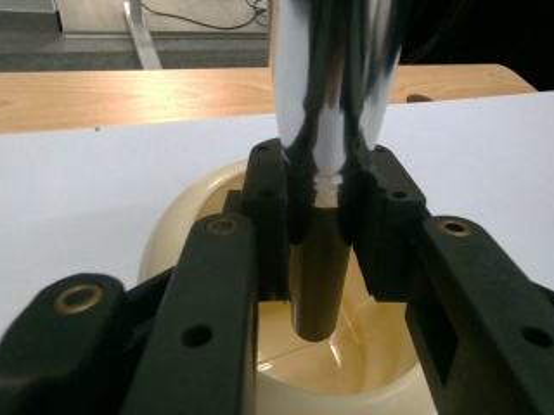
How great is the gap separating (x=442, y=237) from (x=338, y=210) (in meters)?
0.028

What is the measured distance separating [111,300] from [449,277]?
57 millimetres

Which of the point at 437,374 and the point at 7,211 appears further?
the point at 7,211

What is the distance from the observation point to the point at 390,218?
85 millimetres

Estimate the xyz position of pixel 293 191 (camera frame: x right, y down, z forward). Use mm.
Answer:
(4, -4, 97)

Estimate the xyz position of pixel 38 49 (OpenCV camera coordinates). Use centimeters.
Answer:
(-82.4, -55.0, 133.8)

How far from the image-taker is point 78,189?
227 mm

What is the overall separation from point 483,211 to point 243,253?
0.286 m

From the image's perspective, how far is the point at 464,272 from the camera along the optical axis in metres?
0.064

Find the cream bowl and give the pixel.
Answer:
[189, 217]

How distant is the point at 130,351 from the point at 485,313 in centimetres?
5.7

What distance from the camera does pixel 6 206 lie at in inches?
8.26

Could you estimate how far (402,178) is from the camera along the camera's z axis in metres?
0.093

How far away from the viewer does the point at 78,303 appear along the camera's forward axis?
0.063m

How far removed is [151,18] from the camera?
1670mm

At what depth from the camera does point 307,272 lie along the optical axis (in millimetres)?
110

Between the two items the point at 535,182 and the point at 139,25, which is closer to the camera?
the point at 535,182

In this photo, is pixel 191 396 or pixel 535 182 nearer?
pixel 191 396
